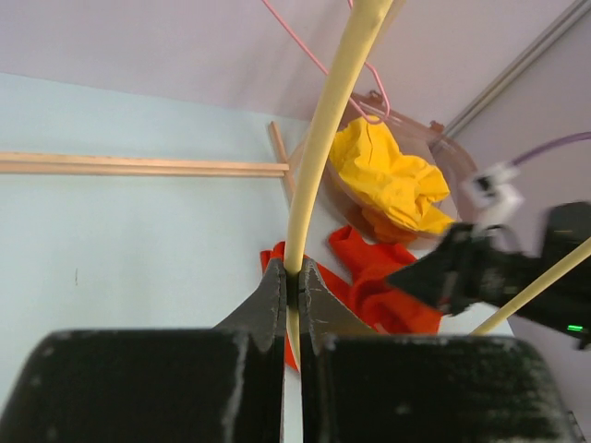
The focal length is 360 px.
Q1. Which is farther away in this picture, the spot at pixel (162, 193) or the spot at pixel (254, 325)?
A1. the spot at pixel (162, 193)

Q2. the depth at the spot at pixel (536, 71)?
A2. 0.818 m

Q3. From where this photo was taken, how far away is the spot at pixel (295, 41)?
A3. 0.681 m

Q4. Of the two, the spot at pixel (532, 164) and the spot at pixel (373, 205), which is closest to the camera?
A4. the spot at pixel (373, 205)

Q5. how far between the spot at pixel (536, 71) and the spot at pixel (557, 176)
A5. 0.250 m

